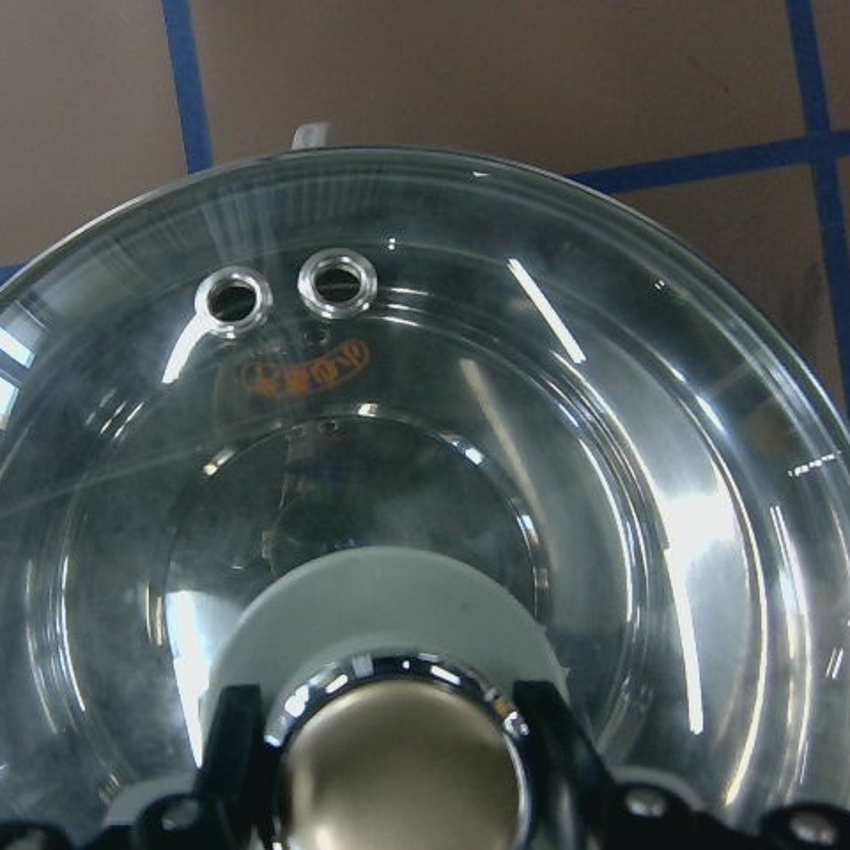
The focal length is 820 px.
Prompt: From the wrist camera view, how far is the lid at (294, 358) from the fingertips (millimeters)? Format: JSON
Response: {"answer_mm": 113}

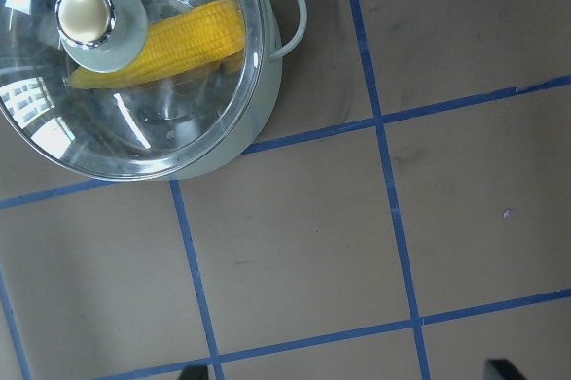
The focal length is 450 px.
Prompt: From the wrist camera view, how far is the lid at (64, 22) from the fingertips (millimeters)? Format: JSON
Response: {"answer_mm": 303}

